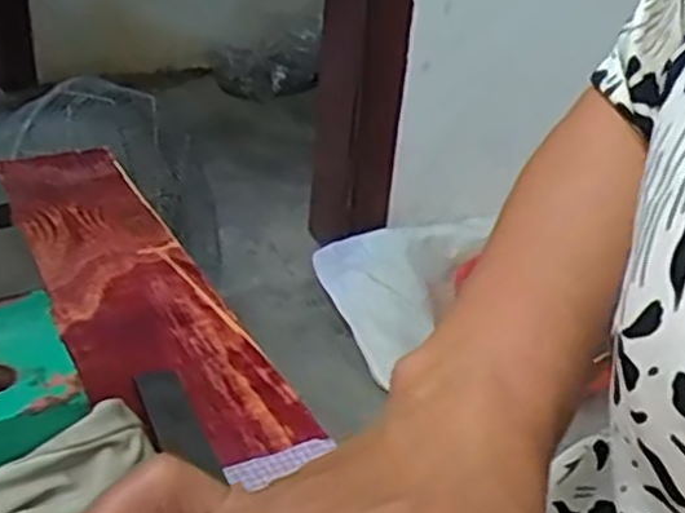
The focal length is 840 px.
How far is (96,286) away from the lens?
1.331ft

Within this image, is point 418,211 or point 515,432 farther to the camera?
point 418,211

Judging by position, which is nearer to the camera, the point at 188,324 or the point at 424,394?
the point at 424,394

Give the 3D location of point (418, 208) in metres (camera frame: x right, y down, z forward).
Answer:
(0.158, -0.100, 1.767)

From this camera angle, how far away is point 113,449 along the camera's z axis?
26.8 centimetres

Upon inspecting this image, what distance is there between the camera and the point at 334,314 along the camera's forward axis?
168.5 cm

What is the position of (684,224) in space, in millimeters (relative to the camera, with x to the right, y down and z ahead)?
(76, -7, 189)

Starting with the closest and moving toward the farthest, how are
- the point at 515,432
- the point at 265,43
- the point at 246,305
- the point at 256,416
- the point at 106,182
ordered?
the point at 515,432
the point at 256,416
the point at 106,182
the point at 246,305
the point at 265,43

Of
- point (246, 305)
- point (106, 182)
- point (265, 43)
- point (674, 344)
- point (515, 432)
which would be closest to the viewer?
point (674, 344)

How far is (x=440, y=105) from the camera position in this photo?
169.1 cm

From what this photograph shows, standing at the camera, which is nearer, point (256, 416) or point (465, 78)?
point (256, 416)

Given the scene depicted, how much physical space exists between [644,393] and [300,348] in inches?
54.49

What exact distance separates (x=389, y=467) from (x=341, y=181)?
171.4 cm

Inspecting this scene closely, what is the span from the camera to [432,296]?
1.667 metres

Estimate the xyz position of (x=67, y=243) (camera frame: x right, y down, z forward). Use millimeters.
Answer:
(-142, -7, 432)

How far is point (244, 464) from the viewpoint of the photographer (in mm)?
307

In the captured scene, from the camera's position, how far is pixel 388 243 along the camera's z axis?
67.03 inches

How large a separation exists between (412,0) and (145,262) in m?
1.247

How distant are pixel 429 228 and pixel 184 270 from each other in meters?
1.351

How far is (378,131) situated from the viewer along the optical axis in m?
1.788

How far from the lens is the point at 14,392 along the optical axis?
0.257 m

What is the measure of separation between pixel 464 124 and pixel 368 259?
1.131 ft

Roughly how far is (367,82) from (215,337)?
1417 mm
